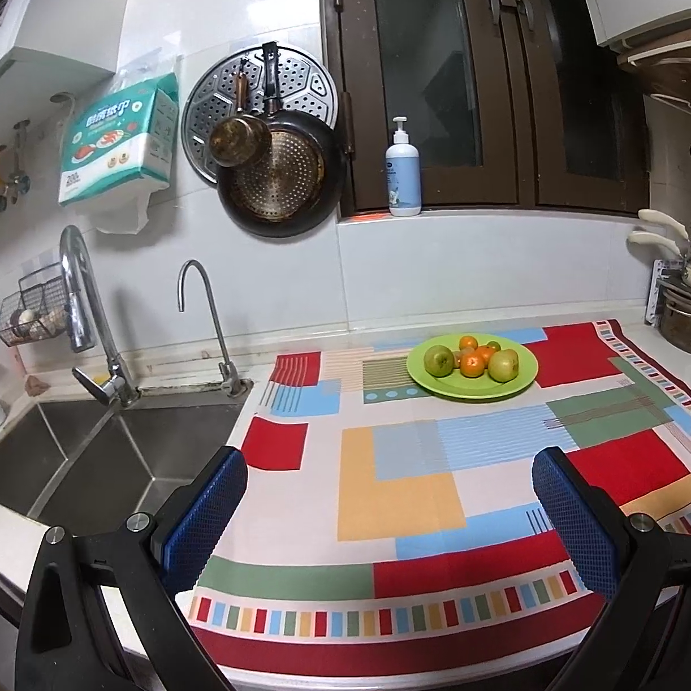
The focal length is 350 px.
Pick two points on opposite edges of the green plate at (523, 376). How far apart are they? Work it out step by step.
Real size ≈ 22.1 cm
Opposite edges: (405, 363), (539, 370)
Size in the image = √((539 - 405)² + (370 - 363)²) = 134 px
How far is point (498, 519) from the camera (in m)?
0.304
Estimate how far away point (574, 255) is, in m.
0.634
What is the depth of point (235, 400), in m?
0.579
